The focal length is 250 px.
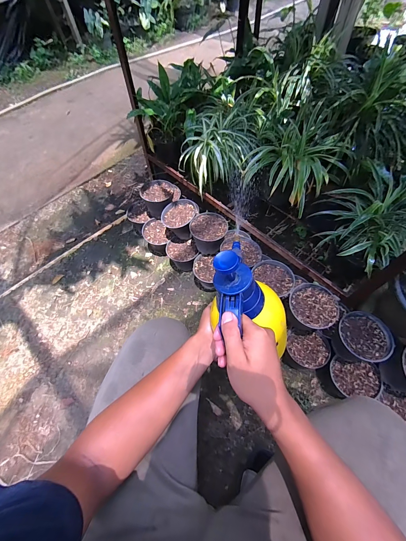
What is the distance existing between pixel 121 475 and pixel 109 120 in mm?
1774

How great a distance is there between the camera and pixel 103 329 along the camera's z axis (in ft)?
2.784

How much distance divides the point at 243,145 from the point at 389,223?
19.99 inches

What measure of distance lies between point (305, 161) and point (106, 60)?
2137 mm

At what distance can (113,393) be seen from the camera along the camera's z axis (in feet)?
1.395

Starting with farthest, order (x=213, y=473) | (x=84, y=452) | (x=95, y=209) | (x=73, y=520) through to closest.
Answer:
(x=95, y=209)
(x=213, y=473)
(x=84, y=452)
(x=73, y=520)

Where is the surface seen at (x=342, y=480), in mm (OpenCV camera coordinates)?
(146, 220, 258)

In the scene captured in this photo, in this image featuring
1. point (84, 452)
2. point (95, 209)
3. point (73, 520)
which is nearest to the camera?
point (73, 520)

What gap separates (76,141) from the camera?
1429 mm

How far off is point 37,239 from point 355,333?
1.236 m

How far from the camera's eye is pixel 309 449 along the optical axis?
26.5 centimetres

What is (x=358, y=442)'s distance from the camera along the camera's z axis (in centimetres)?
32.7

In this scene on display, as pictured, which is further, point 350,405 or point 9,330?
point 9,330

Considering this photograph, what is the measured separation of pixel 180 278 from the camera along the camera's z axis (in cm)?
93.5

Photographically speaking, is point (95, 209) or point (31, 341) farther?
point (95, 209)

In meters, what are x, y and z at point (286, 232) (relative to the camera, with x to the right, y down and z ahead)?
(0.351, -0.158, 1.030)

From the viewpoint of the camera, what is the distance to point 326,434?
13.75 inches

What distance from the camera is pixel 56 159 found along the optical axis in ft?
4.454

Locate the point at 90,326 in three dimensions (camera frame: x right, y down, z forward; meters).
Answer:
(-0.394, 0.194, 0.858)

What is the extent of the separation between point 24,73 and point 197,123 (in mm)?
1891

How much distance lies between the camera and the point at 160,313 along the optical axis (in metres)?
0.870

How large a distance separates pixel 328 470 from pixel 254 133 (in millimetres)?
990
